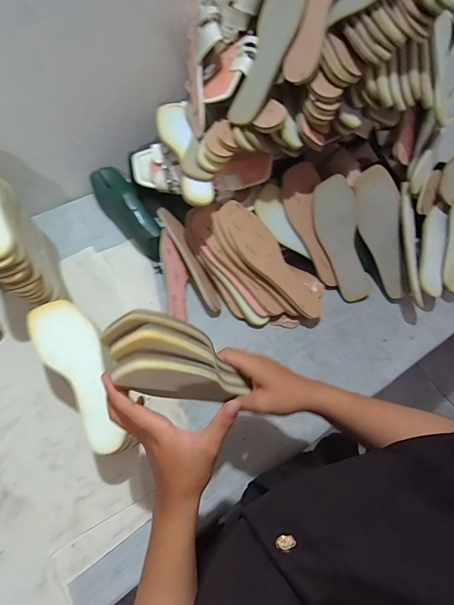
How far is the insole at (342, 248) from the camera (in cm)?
65.0
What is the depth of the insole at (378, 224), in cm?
66.5
